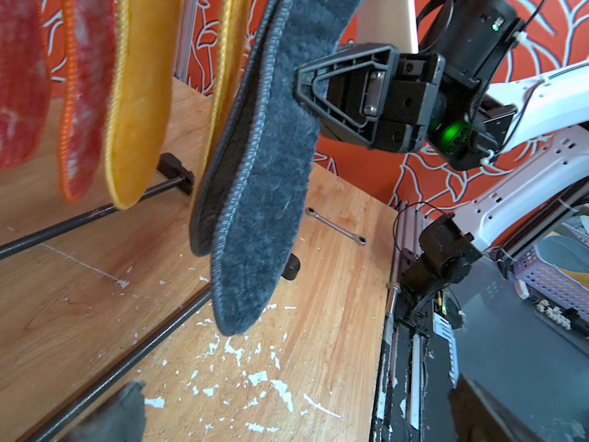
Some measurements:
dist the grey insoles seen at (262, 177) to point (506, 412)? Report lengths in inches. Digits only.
6
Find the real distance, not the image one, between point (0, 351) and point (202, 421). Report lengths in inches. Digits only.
8
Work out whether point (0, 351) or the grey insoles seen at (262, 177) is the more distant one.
point (0, 351)
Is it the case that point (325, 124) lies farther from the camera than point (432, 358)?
No.
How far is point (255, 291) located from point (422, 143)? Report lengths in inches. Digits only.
7
